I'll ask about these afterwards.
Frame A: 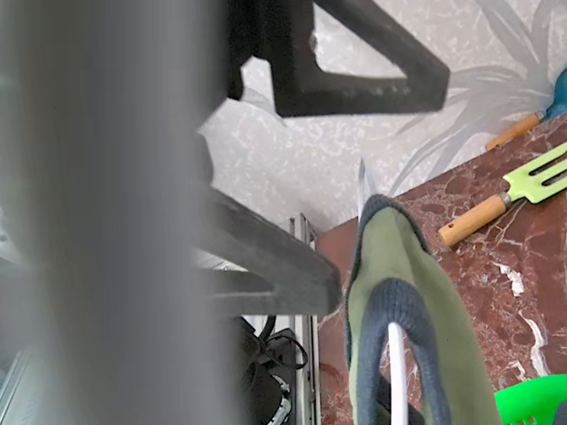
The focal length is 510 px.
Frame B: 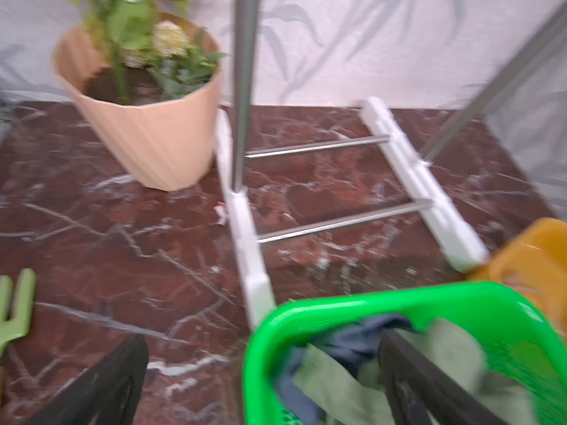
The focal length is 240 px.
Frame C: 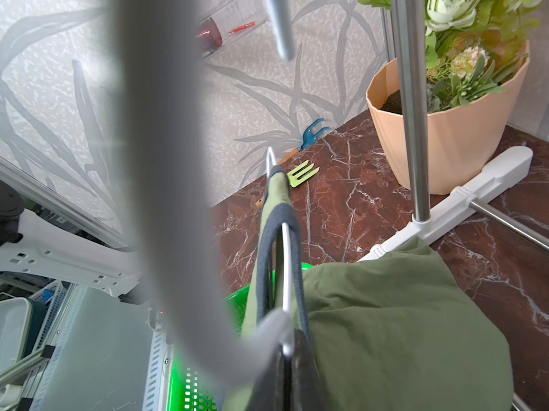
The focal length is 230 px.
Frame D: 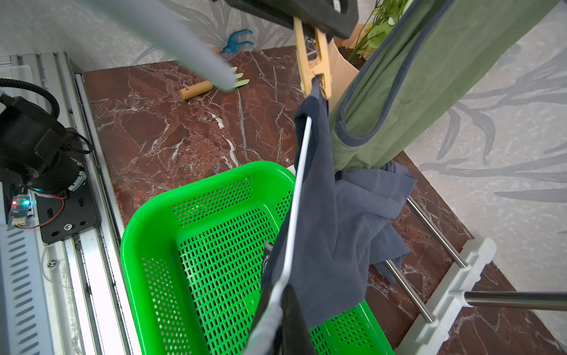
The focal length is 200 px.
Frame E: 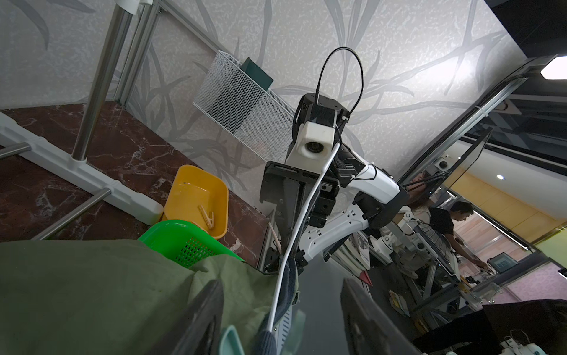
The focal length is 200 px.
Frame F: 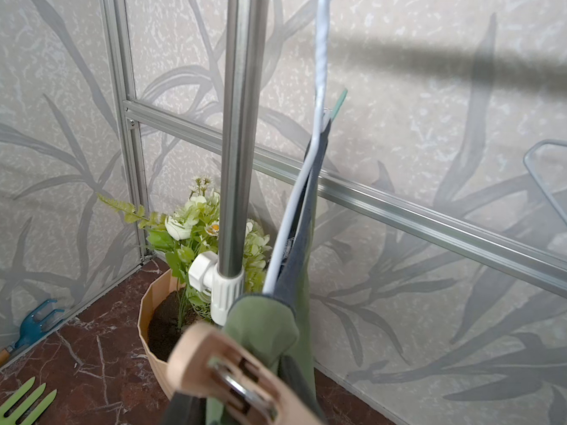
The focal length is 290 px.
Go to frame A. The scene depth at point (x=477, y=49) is 659 mm.
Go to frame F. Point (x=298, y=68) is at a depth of 404 mm.
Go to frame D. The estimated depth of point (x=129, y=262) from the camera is 242 mm.
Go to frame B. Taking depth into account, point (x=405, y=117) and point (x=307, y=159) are 322 mm apart.
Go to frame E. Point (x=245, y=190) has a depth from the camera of 875 mm.
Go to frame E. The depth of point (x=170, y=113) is 782 mm.
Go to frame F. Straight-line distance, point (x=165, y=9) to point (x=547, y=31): 490 mm.
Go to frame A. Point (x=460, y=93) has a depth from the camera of 691 mm.
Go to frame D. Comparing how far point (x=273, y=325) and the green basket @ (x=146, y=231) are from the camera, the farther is the green basket @ (x=146, y=231).
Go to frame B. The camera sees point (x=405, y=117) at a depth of 643 mm.
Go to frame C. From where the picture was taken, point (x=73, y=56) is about 524 mm away.
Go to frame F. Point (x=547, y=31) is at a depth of 296 mm.
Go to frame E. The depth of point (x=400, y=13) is 602 mm.
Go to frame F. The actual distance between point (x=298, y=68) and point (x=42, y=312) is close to 703 mm.
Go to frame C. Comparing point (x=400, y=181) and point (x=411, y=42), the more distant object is point (x=400, y=181).
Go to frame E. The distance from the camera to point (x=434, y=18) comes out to 597 mm.
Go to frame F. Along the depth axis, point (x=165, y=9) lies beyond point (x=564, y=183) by 105 mm.
